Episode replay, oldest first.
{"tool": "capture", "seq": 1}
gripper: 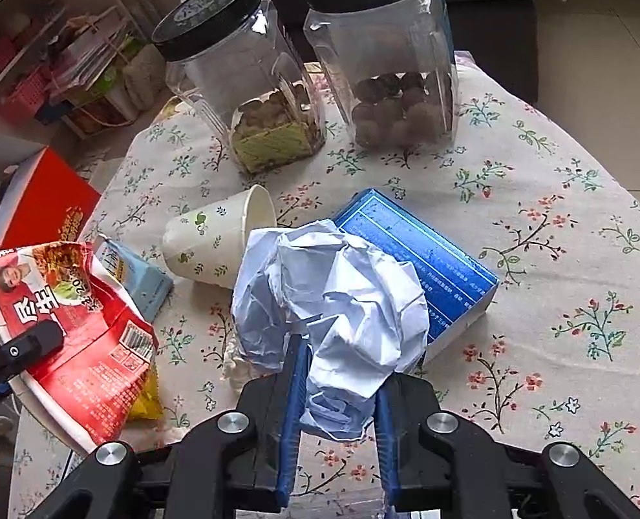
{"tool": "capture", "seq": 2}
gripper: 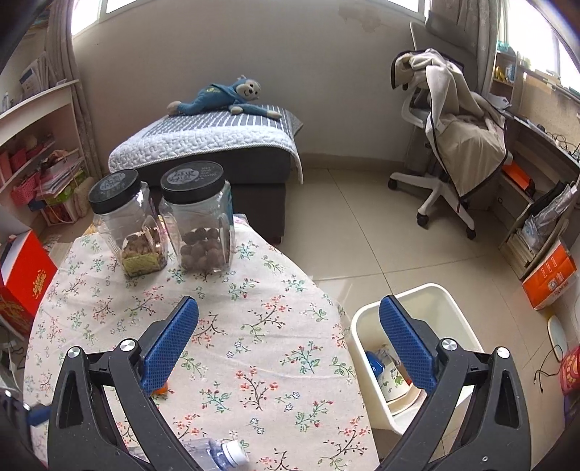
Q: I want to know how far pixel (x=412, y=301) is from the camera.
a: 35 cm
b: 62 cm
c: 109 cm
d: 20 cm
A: a
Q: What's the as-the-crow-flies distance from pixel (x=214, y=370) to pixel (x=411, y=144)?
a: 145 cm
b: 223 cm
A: a
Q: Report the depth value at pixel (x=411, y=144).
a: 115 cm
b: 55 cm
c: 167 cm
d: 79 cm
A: a
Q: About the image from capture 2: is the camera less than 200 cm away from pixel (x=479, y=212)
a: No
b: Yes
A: b
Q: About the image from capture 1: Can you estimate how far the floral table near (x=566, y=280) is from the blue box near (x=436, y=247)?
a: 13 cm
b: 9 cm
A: b
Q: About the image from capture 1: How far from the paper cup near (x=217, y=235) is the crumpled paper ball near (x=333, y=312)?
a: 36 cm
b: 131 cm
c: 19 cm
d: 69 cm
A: c
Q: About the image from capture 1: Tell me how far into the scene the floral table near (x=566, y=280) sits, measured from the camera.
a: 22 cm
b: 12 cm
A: a
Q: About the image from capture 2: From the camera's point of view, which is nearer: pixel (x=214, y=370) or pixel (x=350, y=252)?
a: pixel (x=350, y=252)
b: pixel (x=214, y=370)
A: b
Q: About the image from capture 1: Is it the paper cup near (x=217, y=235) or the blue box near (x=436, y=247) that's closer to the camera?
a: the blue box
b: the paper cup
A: a
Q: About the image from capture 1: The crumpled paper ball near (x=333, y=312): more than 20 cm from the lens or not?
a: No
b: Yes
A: a
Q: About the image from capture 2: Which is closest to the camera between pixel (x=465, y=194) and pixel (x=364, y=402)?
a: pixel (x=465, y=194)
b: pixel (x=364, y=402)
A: b
